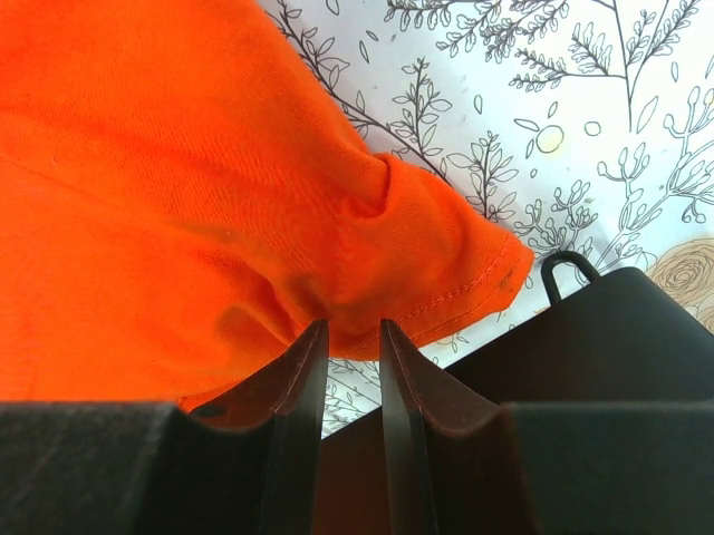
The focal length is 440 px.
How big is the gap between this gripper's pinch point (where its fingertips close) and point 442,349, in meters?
0.06

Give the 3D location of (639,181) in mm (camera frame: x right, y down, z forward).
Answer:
(98, -32, 151)

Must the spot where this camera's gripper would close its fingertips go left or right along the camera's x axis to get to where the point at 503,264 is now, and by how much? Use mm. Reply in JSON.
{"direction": "right", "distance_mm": 52}

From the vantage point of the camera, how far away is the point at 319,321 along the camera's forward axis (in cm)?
13.8

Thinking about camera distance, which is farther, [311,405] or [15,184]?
[15,184]

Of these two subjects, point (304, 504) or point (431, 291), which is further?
point (431, 291)

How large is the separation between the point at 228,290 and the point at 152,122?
0.06 metres

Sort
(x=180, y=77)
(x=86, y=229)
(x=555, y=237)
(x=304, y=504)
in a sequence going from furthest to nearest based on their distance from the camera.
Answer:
(x=555, y=237)
(x=86, y=229)
(x=180, y=77)
(x=304, y=504)

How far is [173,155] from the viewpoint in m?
0.12

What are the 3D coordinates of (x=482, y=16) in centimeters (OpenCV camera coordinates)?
(3.3, -6.9, 11.6)

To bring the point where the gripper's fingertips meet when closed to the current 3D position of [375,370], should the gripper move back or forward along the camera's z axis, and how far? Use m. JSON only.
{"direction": "forward", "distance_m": 0.048}

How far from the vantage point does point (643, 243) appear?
0.550 feet

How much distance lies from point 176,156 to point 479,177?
0.09 metres

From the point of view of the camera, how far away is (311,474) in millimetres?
106

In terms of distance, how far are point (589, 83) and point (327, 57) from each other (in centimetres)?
7.8

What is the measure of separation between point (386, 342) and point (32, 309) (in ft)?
0.41

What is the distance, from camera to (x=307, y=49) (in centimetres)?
11.7

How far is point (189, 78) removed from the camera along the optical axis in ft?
0.38

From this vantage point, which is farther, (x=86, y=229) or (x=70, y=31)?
(x=86, y=229)

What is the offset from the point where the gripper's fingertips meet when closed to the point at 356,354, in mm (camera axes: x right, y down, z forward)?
(1, 12, 18)

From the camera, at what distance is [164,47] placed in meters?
0.11

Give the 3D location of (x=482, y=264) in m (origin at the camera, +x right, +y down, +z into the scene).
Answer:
(0.043, -0.003, 0.149)

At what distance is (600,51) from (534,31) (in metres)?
0.02

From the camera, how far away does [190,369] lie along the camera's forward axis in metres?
0.17

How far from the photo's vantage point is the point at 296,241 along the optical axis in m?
0.14

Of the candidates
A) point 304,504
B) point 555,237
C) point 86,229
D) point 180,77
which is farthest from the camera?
point 555,237

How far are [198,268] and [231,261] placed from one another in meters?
0.01
